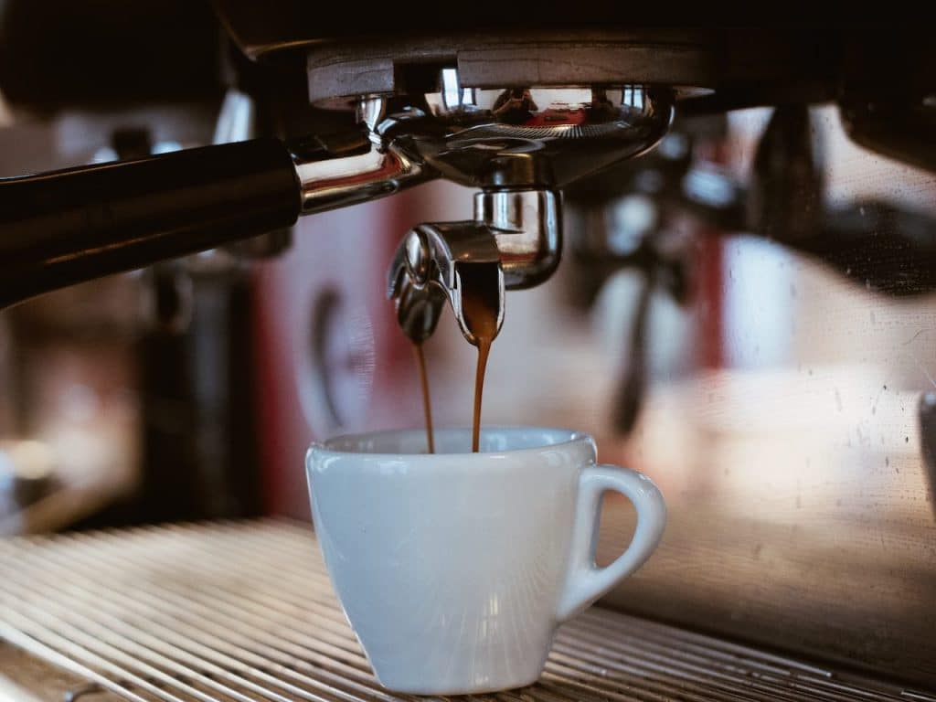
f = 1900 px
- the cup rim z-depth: 0.411m.
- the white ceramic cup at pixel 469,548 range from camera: 0.413m.
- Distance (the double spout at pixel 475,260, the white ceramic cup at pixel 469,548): 0.063m.
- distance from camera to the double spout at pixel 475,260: 0.409m.
